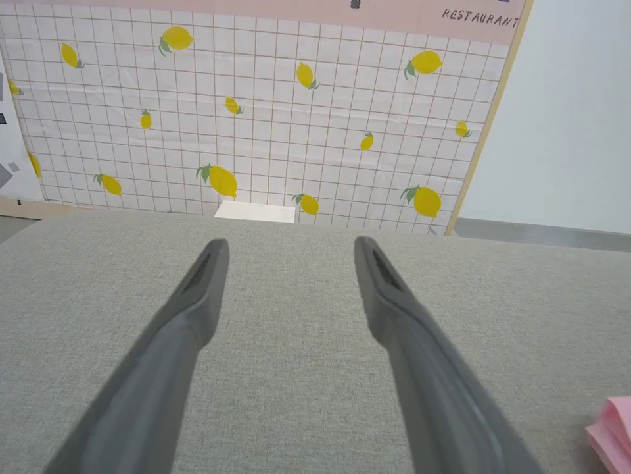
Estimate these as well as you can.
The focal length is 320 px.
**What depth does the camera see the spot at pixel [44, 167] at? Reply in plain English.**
The camera is 0.840 m from the spot at pixel [44, 167].

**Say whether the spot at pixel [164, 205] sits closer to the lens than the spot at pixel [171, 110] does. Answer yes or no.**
No

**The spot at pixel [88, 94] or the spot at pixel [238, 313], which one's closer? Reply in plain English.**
Looks like the spot at pixel [238, 313].

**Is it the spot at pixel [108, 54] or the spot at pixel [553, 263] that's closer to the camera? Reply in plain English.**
Should be the spot at pixel [553, 263].

